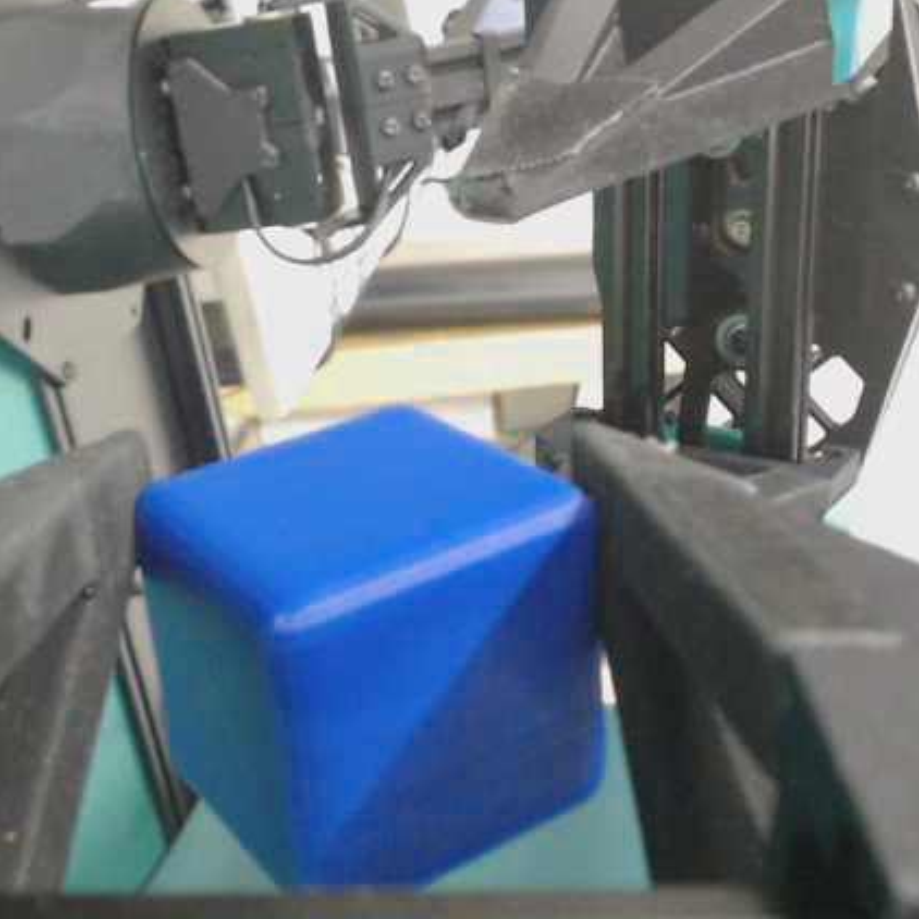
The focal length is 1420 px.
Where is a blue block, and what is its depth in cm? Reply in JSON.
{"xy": [369, 636], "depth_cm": 13.0}
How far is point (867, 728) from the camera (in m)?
0.08
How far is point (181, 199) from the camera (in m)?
0.58
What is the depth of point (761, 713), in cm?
9.7
